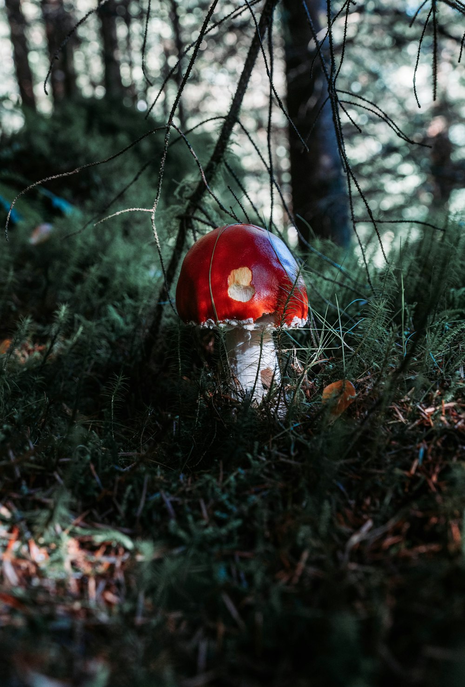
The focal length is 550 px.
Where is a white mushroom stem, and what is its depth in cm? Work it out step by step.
Position in the image: (252, 361)
Endpoints: (242, 327), (261, 401)
Span in pixels = √((261 - 242)² + (401 - 327)²) = 76 px
Actual span ≈ 5.2 cm
Distance from the camera = focal length × actual span / span in pixels = 550 × 5.2 / 76 = 37.6 cm
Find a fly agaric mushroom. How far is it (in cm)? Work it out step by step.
Position in the image: (243, 298)
Endpoints: (227, 225), (261, 400)
Span in pixels = √((261 - 227)² + (400 - 225)²) = 178 px
Actual span ≈ 11.1 cm
Distance from the camera = focal length × actual span / span in pixels = 550 × 11.1 / 178 = 34.3 cm
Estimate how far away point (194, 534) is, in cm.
23.2
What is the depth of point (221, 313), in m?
0.34
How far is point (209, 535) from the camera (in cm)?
23.5
